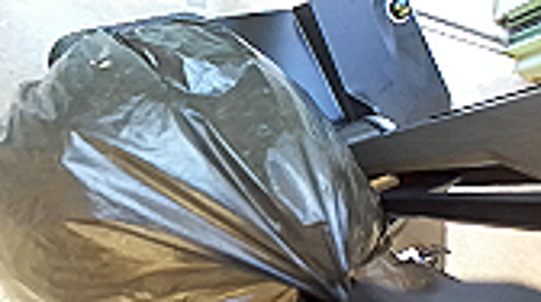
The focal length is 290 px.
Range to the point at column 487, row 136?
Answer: 16.6 cm.
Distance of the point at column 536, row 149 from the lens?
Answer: I'd estimate 15.0 cm.
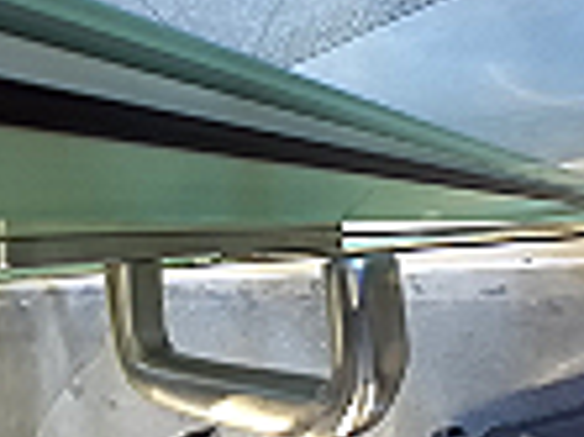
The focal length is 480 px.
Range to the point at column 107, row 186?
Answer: 14.4 cm.
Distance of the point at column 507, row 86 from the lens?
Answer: I'd estimate 111.7 cm.
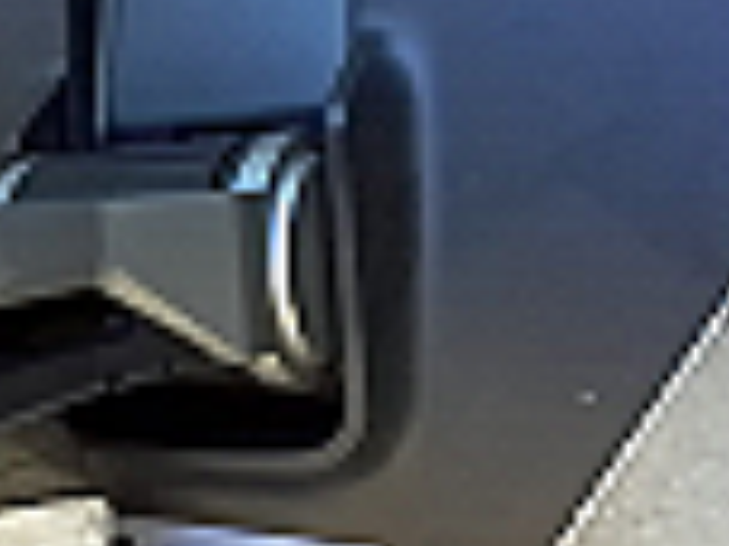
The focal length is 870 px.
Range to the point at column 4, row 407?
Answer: 26.4 cm.
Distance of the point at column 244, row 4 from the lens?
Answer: I'd estimate 48.5 cm.
